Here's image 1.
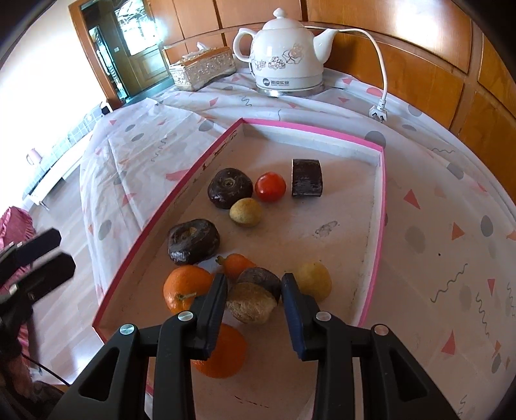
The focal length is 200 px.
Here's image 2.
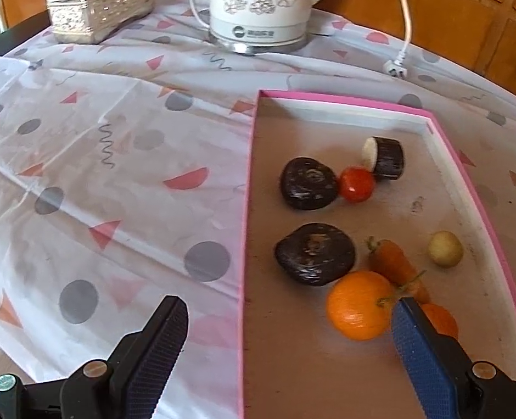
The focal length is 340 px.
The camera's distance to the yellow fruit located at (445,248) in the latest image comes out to 22cm.
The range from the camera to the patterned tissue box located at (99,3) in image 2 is 43cm.
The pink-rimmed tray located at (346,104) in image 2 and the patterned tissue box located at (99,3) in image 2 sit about 43cm from each other.
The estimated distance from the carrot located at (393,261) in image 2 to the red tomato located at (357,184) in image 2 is 7cm.
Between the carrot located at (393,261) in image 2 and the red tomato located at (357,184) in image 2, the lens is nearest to the carrot.
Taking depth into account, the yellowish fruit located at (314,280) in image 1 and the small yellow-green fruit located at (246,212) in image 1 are 8cm apart.
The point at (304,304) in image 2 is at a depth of 21cm.
